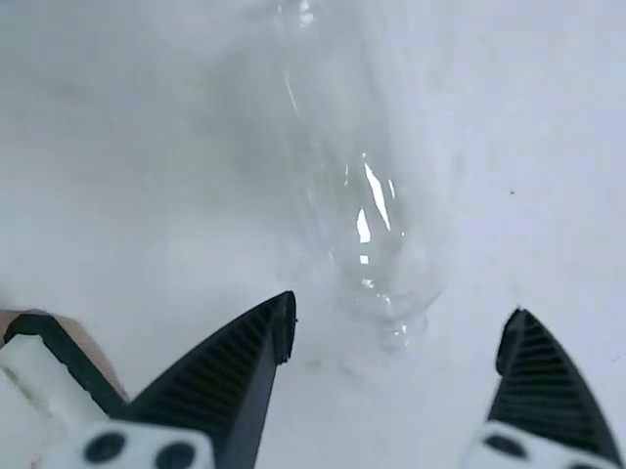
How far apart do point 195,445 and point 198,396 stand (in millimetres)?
13

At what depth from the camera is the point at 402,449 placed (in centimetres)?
22.2

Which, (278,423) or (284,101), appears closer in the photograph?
(284,101)

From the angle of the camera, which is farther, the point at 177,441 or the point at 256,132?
the point at 256,132

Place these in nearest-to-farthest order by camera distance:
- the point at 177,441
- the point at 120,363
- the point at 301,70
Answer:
the point at 177,441, the point at 301,70, the point at 120,363

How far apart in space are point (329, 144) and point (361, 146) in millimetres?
11

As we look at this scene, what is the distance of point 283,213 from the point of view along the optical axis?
167mm

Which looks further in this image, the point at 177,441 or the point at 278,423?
the point at 278,423

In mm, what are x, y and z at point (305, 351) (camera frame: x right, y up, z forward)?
(-7, -52, 196)

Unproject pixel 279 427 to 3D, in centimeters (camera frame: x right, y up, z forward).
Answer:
(-2.0, -9.3, 21.2)

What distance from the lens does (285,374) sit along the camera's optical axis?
20.0cm

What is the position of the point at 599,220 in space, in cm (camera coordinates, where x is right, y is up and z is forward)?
(11.0, 0.6, 17.6)

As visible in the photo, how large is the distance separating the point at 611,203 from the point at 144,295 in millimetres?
190

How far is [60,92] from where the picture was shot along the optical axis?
0.147 metres

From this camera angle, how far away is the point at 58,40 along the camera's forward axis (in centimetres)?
14.1

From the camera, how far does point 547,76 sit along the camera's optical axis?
6.12 inches

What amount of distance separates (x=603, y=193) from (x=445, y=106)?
7.5cm

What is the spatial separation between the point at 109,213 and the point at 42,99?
43mm

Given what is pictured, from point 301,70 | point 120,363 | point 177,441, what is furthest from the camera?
point 120,363

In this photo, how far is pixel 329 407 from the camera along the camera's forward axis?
0.685 feet

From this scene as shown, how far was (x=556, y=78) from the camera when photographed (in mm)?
156

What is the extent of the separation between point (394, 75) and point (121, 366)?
165 millimetres

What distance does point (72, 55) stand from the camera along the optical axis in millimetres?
143
